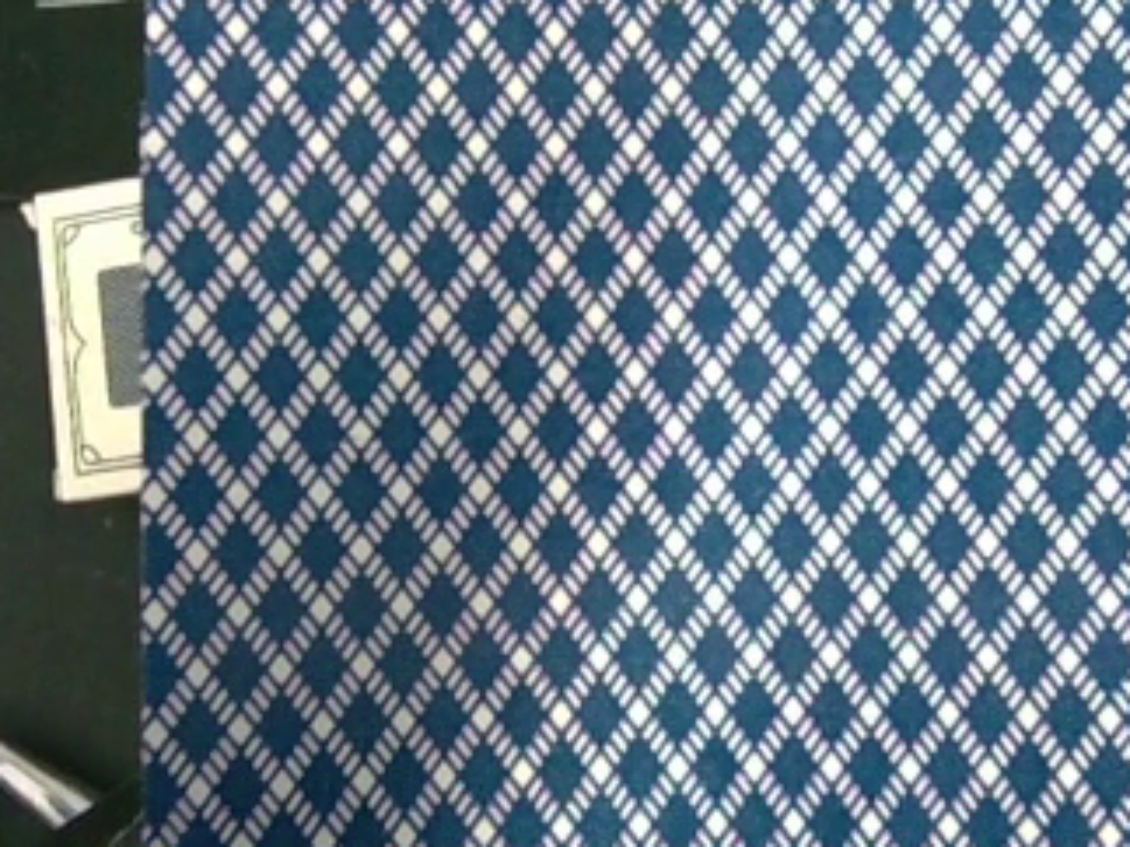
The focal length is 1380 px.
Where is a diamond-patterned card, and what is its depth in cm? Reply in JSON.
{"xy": [725, 638], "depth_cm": 7.1}
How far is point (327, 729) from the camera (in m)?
0.071
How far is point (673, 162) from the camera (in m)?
0.071
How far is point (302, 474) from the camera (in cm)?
7.1
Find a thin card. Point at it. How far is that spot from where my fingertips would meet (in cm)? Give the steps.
Where the fingertips would meet: pixel (720, 817), depth ~ 9.6 cm
Thin card: pixel (89, 225), depth ~ 28.2 cm
Ahead = object depth - fingertip depth = 28.2 - 9.6 = 18.6 cm
Right of the fingertips ~ -12.9 cm
Down from the fingertips ~ -5.7 cm
Total distance = sqrt(ahead**2 + right**2 + down**2) = sqrt(18.6**2 + (-12.9)**2 + (-5.7)**2) = 23.3 cm
